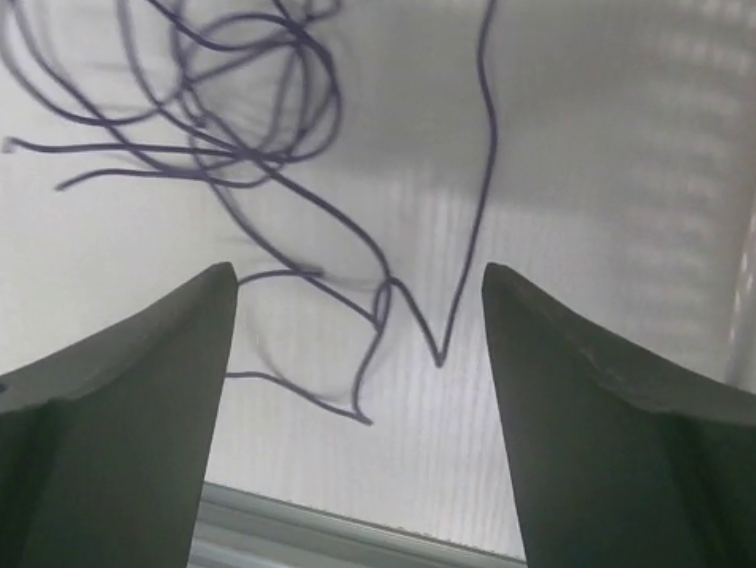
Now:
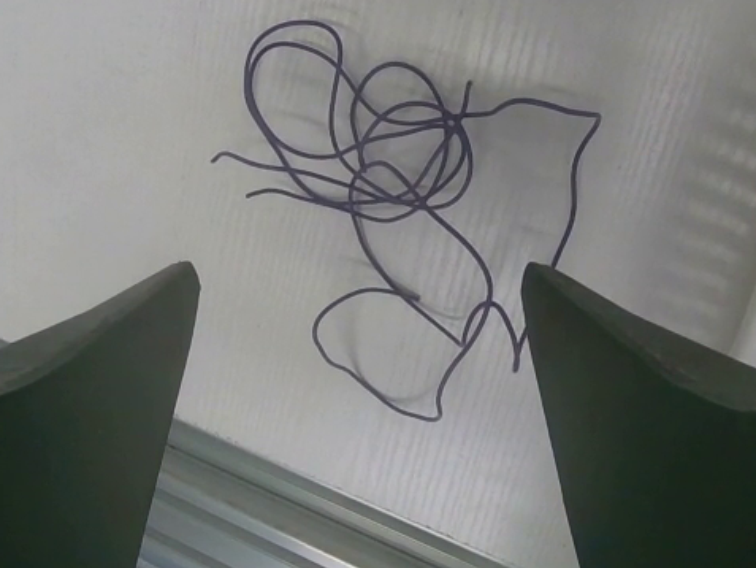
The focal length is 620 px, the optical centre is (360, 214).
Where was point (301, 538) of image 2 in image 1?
[264, 558]
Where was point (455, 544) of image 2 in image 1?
[435, 544]
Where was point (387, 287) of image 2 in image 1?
[281, 268]
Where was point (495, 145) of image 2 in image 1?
[370, 53]
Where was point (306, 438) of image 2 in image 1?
[238, 453]
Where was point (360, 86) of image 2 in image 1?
[176, 7]
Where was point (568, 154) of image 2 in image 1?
[467, 46]
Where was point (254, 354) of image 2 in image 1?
hidden
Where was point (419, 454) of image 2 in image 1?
[369, 453]
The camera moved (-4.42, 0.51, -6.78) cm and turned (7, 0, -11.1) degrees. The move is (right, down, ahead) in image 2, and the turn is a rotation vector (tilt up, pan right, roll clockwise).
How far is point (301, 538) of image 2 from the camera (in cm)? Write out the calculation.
Same point in image 1: (264, 558)
Lens distortion: small
With the camera's turn undone = (264, 558) rotated by (-7, 0, 11.1) degrees = (179, 636)
Disparity in x = 179 − 301 = -122 px
Pixels from centre = 179 − 360 = -181 px
Depth = (focal length × move right − pixels from centre × move ahead) / disparity = (620 × (-4.42) − (-181) × (-6.78)) / (-122) = (-2740.4 − 1227.18) / (-122) = -3967.58 / (-122) = 32.5 cm
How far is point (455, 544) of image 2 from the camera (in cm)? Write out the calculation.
Same point in image 1: (435, 544)
Lens distortion: small
With the camera's turn undone = (435, 544) rotated by (-7, 0, 11.1) degrees = (363, 657)
Disparity in y = 657 − 544 = 113 px
Pixels from centre = 657 − 214 = 443 px
Depth = (focal length × move down − pixels from centre × move ahead) / disparity = (620 × 0.51 − 443 × (-6.78)) / 113 = (316.2 − (-3003.54)) / 113 = 3319.74 / 113 = 29.4 cm
